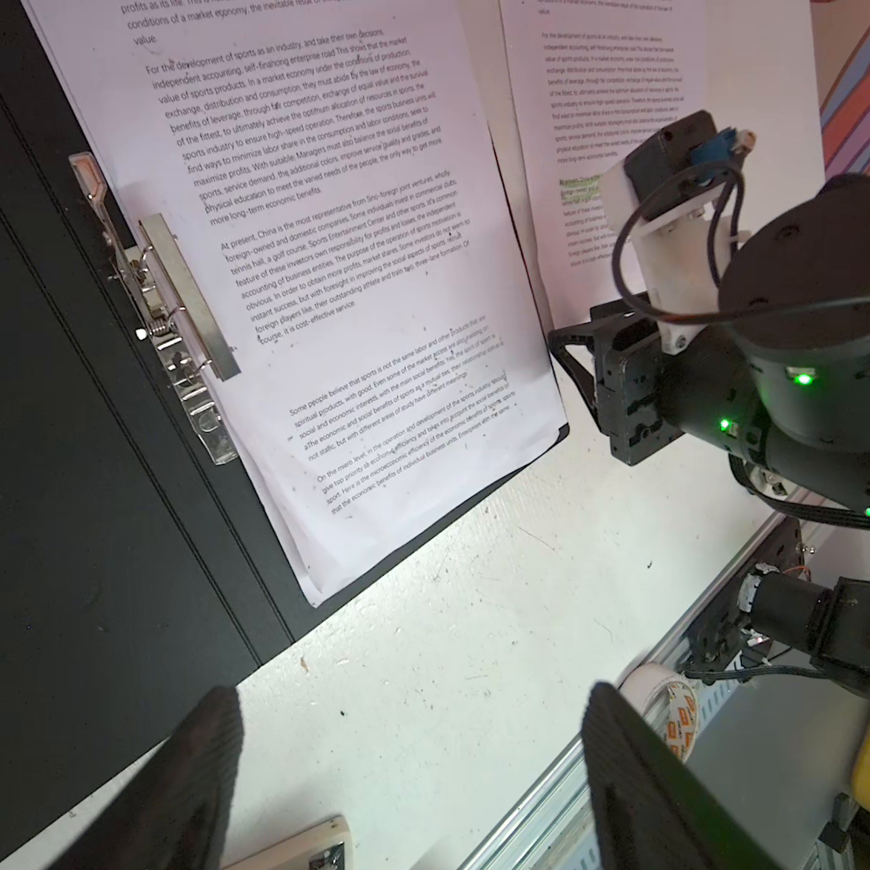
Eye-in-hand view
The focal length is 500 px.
fingertips to the metal spring clip at [182, 299] - 18.6 cm
